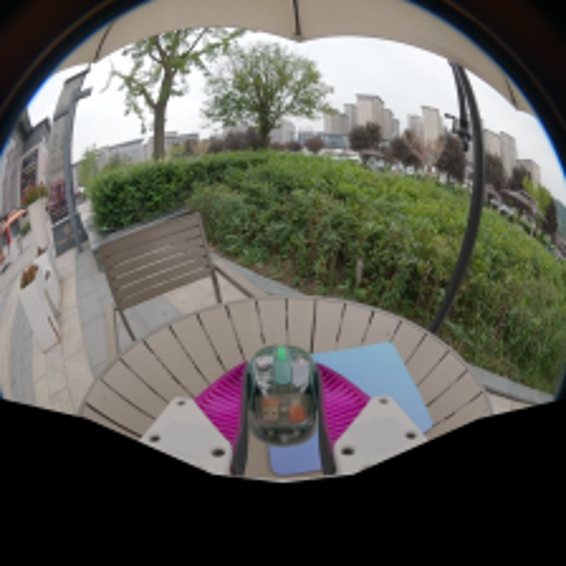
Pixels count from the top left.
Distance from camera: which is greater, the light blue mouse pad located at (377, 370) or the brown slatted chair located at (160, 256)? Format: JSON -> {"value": "brown slatted chair"}
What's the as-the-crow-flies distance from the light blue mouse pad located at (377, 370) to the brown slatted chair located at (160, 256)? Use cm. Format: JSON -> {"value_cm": 86.4}
